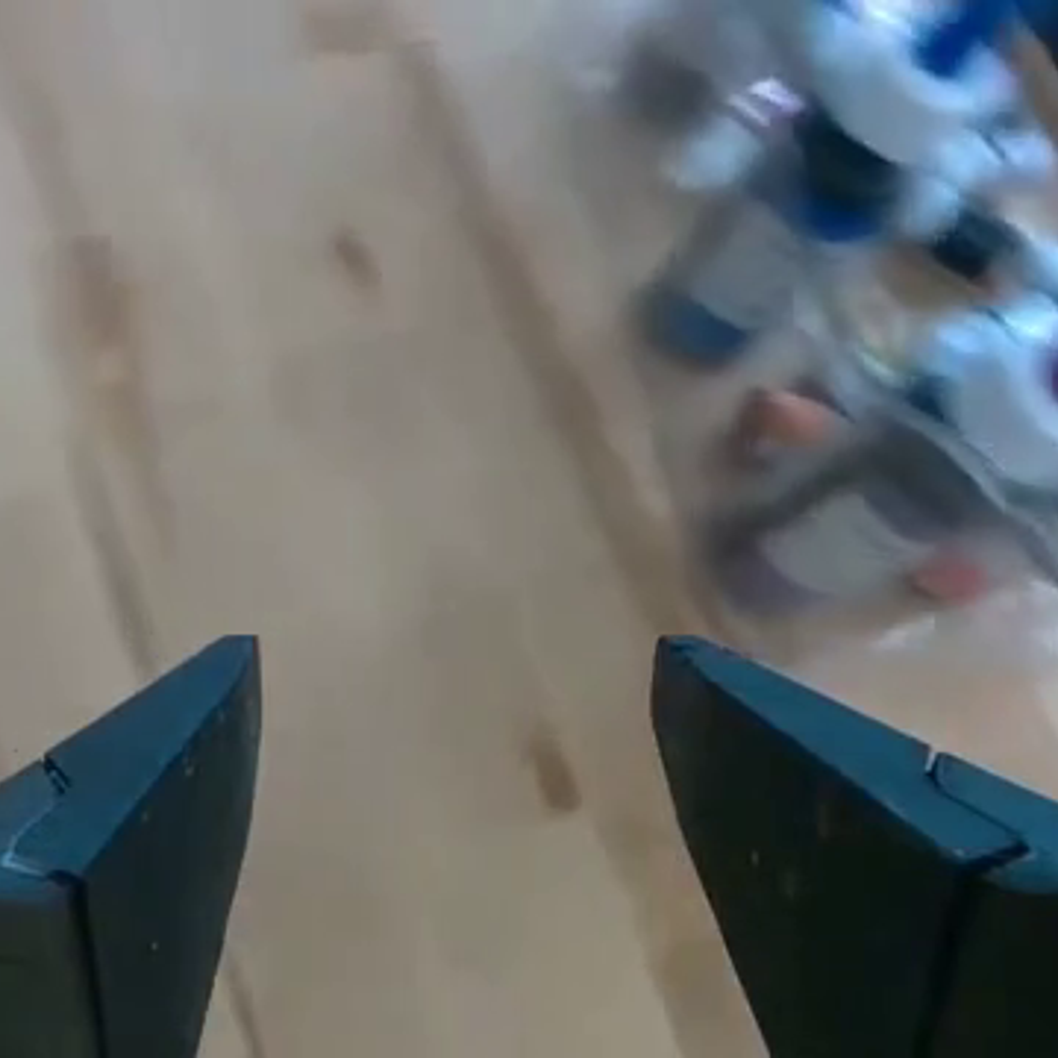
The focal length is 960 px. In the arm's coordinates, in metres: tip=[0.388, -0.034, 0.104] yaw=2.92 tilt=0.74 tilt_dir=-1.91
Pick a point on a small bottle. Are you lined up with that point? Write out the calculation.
Small bottle: at (894, 98)
Going straight down, the gripper lands at: (382, 794)
Error right in the picture ≈ 0.088 m
Error up in the picture ≈ 0.120 m
Picture right, in the arm's axes = (cos(yaw), sin(yaw)) = (cos(2.92), sin(2.92)) = (-0.976, 0.220)
Picture up, in the arm's axes = (-sin(yaw), cos(yaw)) = (-0.220, -0.976)
Move = error right * picture right + error up * picture up = 0.088 * (-0.976, 0.220) + 0.120 * (-0.220, -0.976) = (-0.112, -0.098) m
New position = tip + move = (0.388, -0.034) + (-0.112, -0.098) = (0.276, -0.132) m
Distance to move = sqrt((-0.112)^2 + (-0.098)^2) = 0.149 m
Lined up (within 0.02 m)? 0.149 >= 0.02, so no
